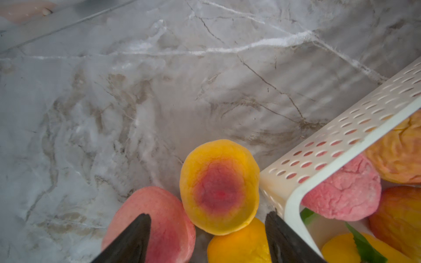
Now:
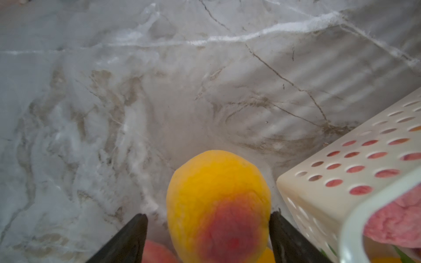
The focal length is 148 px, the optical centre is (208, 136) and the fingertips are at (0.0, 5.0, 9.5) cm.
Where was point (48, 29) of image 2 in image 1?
[71, 38]
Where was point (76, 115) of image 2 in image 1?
[95, 111]
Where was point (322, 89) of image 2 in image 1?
[299, 93]
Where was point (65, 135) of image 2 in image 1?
[85, 128]
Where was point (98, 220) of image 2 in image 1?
[113, 201]
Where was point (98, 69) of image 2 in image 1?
[114, 73]
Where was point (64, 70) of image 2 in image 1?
[85, 73]
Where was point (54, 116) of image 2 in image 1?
[75, 112]
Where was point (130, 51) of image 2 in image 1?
[141, 58]
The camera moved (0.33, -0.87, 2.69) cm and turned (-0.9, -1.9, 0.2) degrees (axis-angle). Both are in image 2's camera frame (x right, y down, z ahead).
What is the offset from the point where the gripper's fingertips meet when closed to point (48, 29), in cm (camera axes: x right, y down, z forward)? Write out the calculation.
Match in image 1: (71, 38)
Lens distortion: small
Corrected for the turn = (71, 38) rotated by (0.9, 1.9, -0.2) degrees = (78, 38)
Parallax in x = 78 - 48 = 30 px
Pixels from centre = 78 - 208 = -130 px
Depth = (focal length * move right - pixels from centre * move ahead) / parallax = (148 * 0.33 - (-130) * 2.69) / 30 = (48.84 - (-349.7)) / 30 = 398.54 / 30 = 13.3 cm
Right of the camera ≈ -14.4 cm
Down from the camera ≈ -9.1 cm
Offset = (right, down, depth) - fingertips = (-14.4, -9.1, 13.3) - (0.0, 5.0, 9.5) = (-14.4, -14.1, 3.8) cm
Between the fingers? no
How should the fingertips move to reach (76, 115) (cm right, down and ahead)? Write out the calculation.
Match in image 1: (95, 111)
Lens distortion: small
Corrected for the turn = (95, 111) rotated by (0.9, 1.9, -0.2) degrees = (102, 110)
Parallax in x = 102 - 76 = 26 px
Pixels from centre = 102 - 208 = -106 px
Depth = (focal length * move right - pixels from centre * move ahead) / parallax = (148 * 0.33 - (-106) * 2.69) / 26 = (48.84 - (-285.14)) / 26 = 333.98 / 26 = 12.8 cm
Right of the camera = (x - centre x) * depth / focal length = (76 - 208) * 12.8 / 148 = -11.4 cm
Down from the camera = (y - centre y) * depth / focal length = (115 - 136) * 12.8 / 148 = -1.8 cm
Offset = (right, down, depth) - fingertips = (-11.4, -1.8, 12.8) - (0.0, 5.0, 9.5) = (-11.4, -6.8, 3.3) cm
Between the fingers? no
